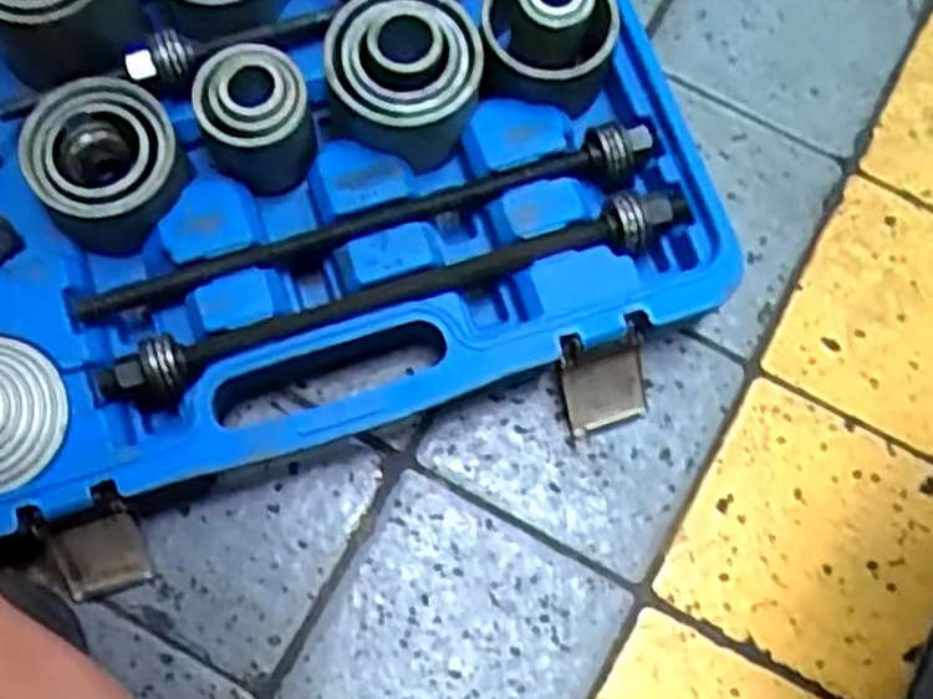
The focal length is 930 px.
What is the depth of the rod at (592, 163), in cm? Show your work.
Opposite edges: (72, 299), (652, 144)
Physical span ≈ 35.0 cm
Span in the image = √((652 − 72)² + (299 − 144)²) = 600 px
Depth = focal length × physical span ÷ span in the image = 930 × 35.0 ÷ 600 = 54.2 cm
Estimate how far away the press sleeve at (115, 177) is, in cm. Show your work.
Opposite edges: (34, 108), (168, 210)
Physical span ≈ 9.6 cm
Span in the image = √((168 − 34)² + (210 − 108)²) = 168 px
Depth = focal length × physical span ÷ span in the image = 930 × 9.6 ÷ 168 = 53.1 cm
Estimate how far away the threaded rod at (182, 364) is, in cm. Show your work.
Opposite edges: (98, 394), (686, 200)
Physical span ≈ 35.0 cm
Span in the image = √((686 − 98)² + (394 − 200)²) = 619 px
Depth = focal length × physical span ÷ span in the image = 930 × 35.0 ÷ 619 = 52.6 cm
